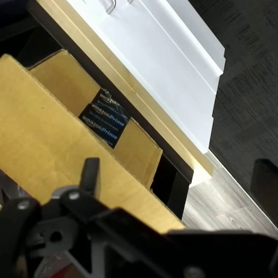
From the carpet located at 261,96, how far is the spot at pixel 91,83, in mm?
approximately 1132mm

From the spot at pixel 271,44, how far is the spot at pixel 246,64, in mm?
approximately 126mm

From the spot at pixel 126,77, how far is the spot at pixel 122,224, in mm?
approximately 435mm

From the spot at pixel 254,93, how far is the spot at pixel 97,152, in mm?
approximately 1290mm

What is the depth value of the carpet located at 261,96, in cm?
approximately 137.0cm

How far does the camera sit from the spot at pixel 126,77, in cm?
approximately 50.3cm

